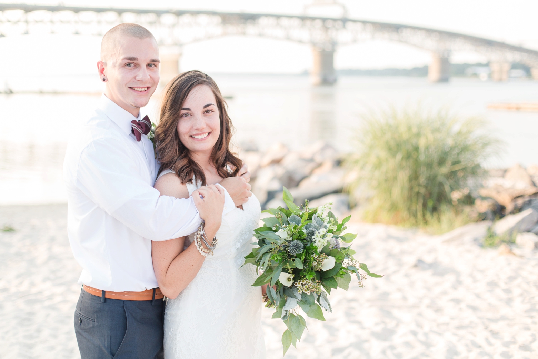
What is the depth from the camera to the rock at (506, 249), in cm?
494.9
